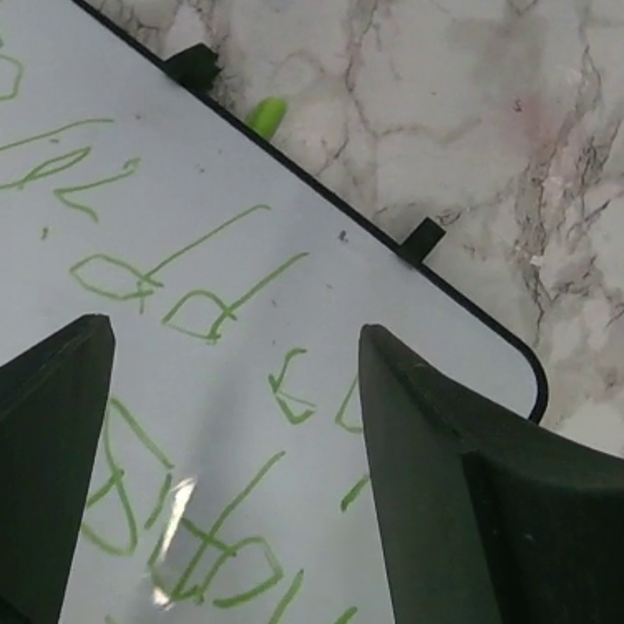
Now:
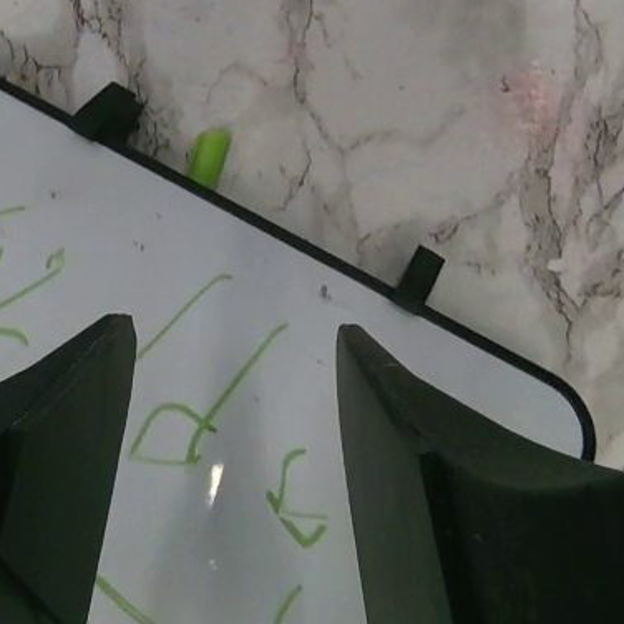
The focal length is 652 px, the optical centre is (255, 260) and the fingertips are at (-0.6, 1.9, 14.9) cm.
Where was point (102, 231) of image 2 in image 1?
[172, 152]
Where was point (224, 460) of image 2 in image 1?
[240, 343]
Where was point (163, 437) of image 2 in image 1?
[192, 314]
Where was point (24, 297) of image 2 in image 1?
[101, 186]
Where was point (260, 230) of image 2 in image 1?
[299, 179]
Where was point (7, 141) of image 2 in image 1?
[109, 70]
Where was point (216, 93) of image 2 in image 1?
[281, 71]
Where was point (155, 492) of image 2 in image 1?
[181, 356]
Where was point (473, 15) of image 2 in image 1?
[501, 47]
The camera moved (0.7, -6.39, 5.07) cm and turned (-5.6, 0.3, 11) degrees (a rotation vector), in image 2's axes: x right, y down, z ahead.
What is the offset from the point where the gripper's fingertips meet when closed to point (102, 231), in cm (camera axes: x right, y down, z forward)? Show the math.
Same point in image 1: (172, 152)
Lens distortion: small
Without the rotation = (172, 152) rotated by (5.6, -0.3, -11) degrees = (141, 104)
Shift in y = 104 - 231 = -127 px
Pixels from centre = 104 - 260 = -156 px
Depth = (focal length * move down - pixels from centre * move ahead) / shift = (652 * (-6.39) - (-156) * 5.07) / (-127) = (-4166.28 - (-790.92)) / (-127) = -3375.36 / (-127) = 26.6 cm
Right of the camera = (x - centre x) * depth / focal length = (102 - 255) * 26.6 / 652 = -6.2 cm
Down from the camera = (y - centre y) * depth / focal length = (231 - 260) * 26.6 / 652 = -1.2 cm
Offset = (right, down, depth) - fingertips = (-6.2, -1.2, 26.6) - (-0.6, 1.9, 14.9) = (-5.6, -3.1, 11.7) cm
Between the fingers? no
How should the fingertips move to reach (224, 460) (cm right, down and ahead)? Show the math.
Same point in image 1: (240, 343)
Lens distortion: small
Without the rotation = (240, 343) rotated by (5.6, -0.3, -11) degrees = (247, 281)
Shift in y = 281 - 460 = -179 px
Pixels from centre = 281 - 260 = 21 px
Depth = (focal length * move down - pixels from centre * move ahead) / shift = (652 * (-6.39) - 21 * 5.07) / (-179) = (-4166.28 - 106.47) / (-179) = -4272.75 / (-179) = 23.9 cm
Right of the camera = (x - centre x) * depth / focal length = (224 - 255) * 23.9 / 652 = -1.1 cm
Down from the camera = (y - centre y) * depth / focal length = (460 - 260) * 23.9 / 652 = 7.3 cm
Offset = (right, down, depth) - fingertips = (-1.1, 7.3, 23.9) - (-0.6, 1.9, 14.9) = (-0.5, 5.4, 9.0) cm
Between the fingers? no
